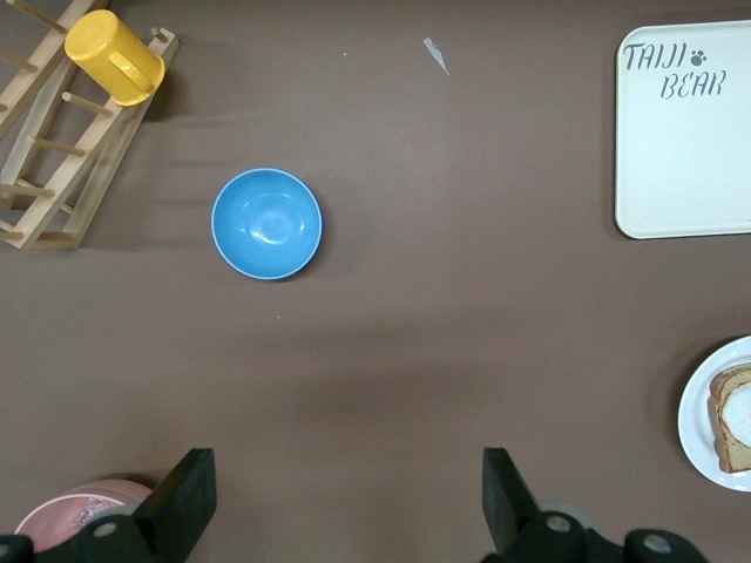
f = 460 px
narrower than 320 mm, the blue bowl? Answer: yes
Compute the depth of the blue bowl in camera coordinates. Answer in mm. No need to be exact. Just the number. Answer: 591
